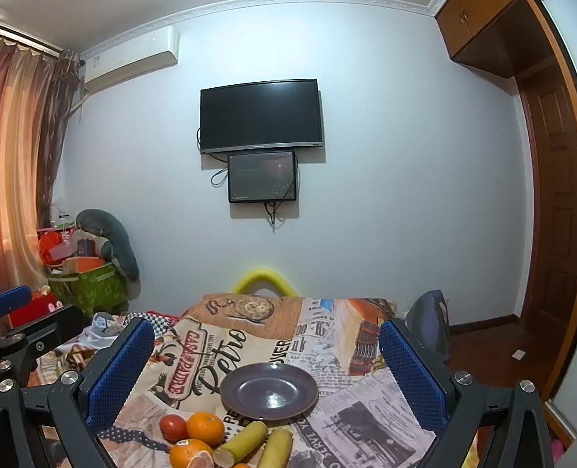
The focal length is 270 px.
Operator: So how far is the spot at (x=122, y=174) from the red tomato at (x=173, y=428)?
A. 5.01 meters B. 2.98 meters C. 8.43 meters D. 1.77 meters
Robot: D
Operator: Is the dark chair at (x=431, y=324) further away from the camera than the spot at (x=122, y=174)?
A. Yes B. No
Robot: B
Operator: If I'm looking through this camera, how far away is the spot at (x=368, y=225)?
A. 1.56 meters B. 2.87 meters C. 0.85 meters
Robot: A
Operator: What distance is the spot at (x=247, y=180) from the camera at?
A. 3.49 meters B. 1.49 meters C. 2.28 meters
Robot: B
Operator: Find the depth of the spot at (x=440, y=274).
A. 1.58 meters B. 0.50 meters C. 0.89 meters
Robot: A
Operator: Depth reading at the empty dark purple plate at (x=269, y=390)?
A. 0.47 meters B. 0.17 meters C. 0.28 meters D. 0.80 meters
Robot: A
Operator: How long would a straight line from the spot at (x=431, y=81) to the dark chair at (x=431, y=324) be?
A. 3.12 meters B. 2.22 meters C. 1.58 meters D. 4.37 meters
Robot: C
Operator: What is the Euclidean distance between the empty dark purple plate at (x=269, y=390) and the spot at (x=368, y=225)?
A. 0.87 meters B. 1.26 meters
Robot: B
